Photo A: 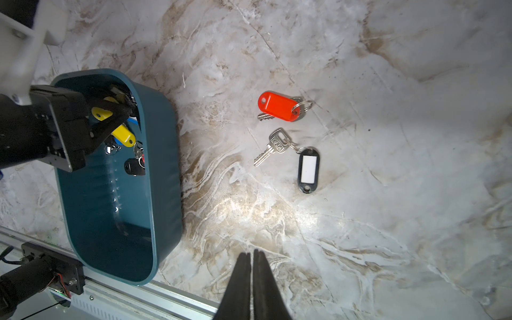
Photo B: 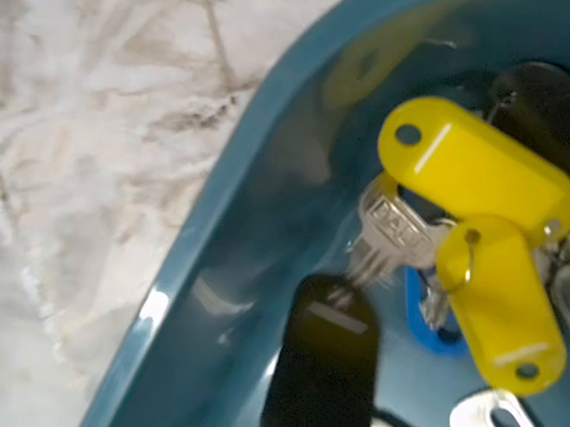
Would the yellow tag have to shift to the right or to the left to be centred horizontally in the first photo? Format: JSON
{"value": "right"}
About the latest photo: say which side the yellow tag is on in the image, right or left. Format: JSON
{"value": "right"}
